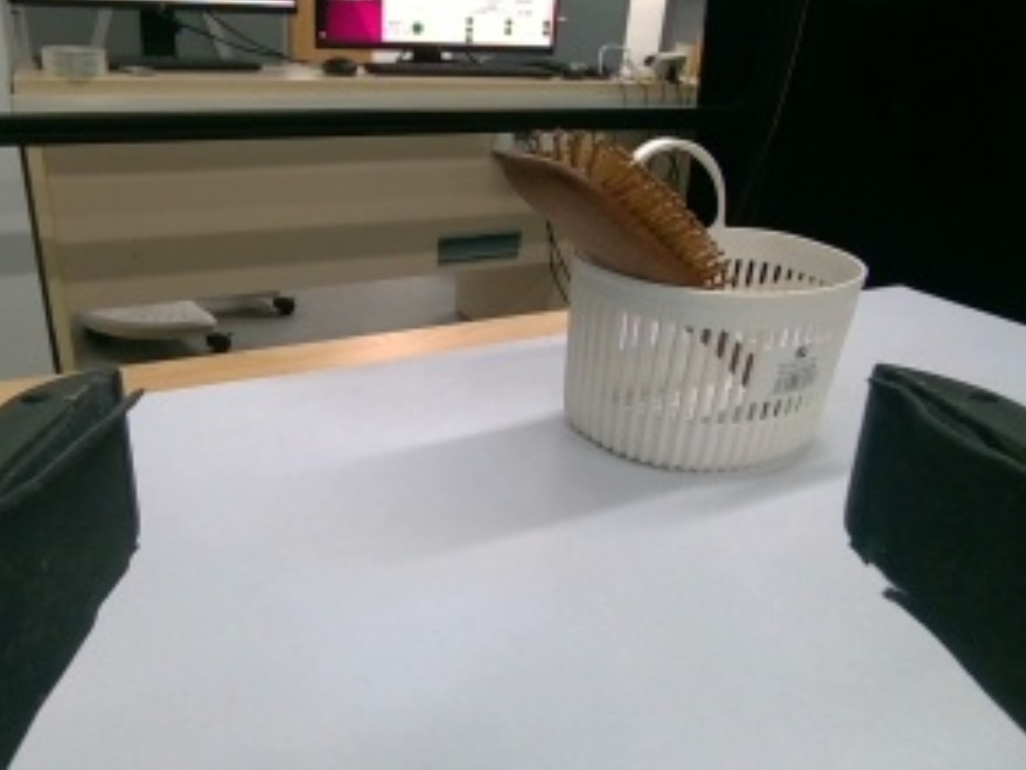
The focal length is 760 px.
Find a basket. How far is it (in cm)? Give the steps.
Pixel: (698, 362)
Endpoints: (577, 259), (827, 384)
Size in pixels = sqrt((827 - 577)**2 + (384 - 259)**2) = 280 px
Real size ~ 14.6 cm
Depth = focal length * real size / size in pixels = 760 * 14.6 / 280 = 39.6 cm
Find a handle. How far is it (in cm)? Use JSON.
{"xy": [667, 145], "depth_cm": 42.7}
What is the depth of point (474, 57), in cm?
188.7
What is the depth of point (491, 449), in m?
0.414
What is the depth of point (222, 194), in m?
1.455
